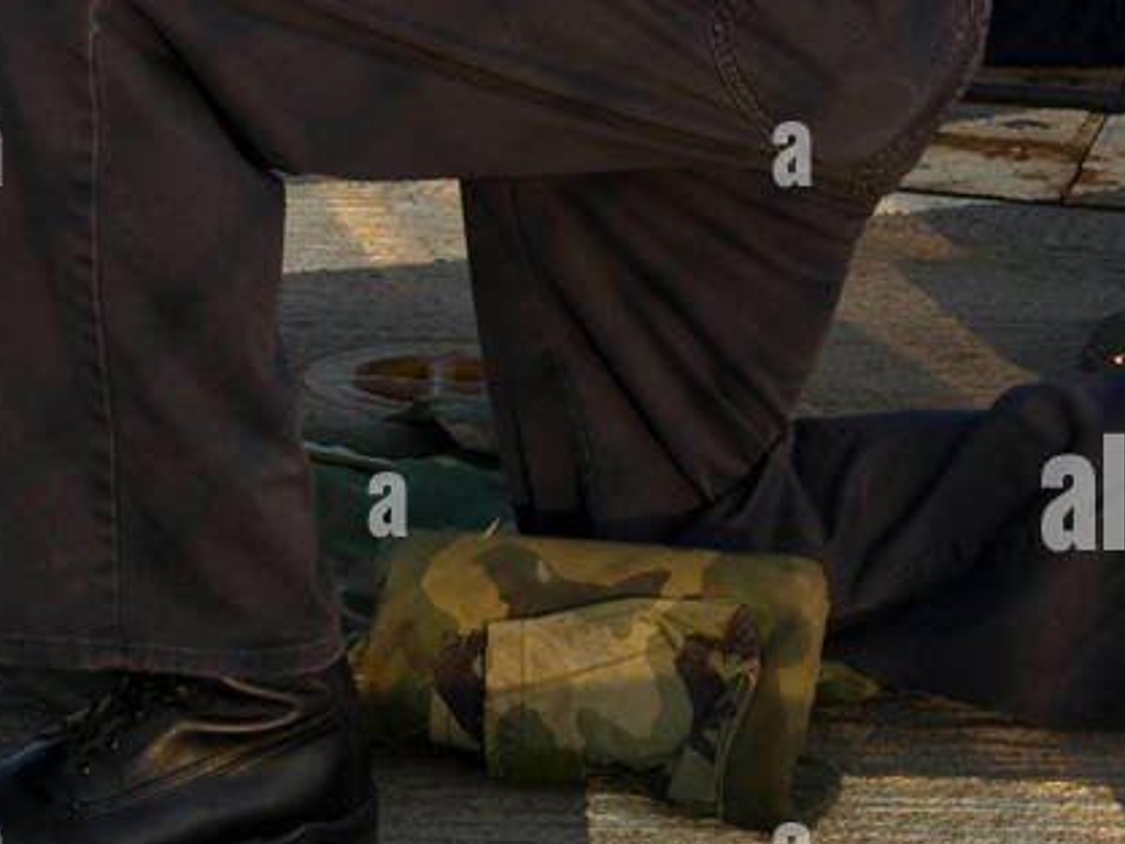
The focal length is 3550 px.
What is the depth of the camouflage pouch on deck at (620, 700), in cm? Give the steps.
Opposite edges: (371, 614), (816, 703)
Real span ≈ 34.4 cm
Span in pixels = sqrt((816 - 371)^2 + (703 - 614)^2) = 454 px
Distance = focal length * real span / span in pixels = 3550 * 34.4 / 454 = 269.0 cm
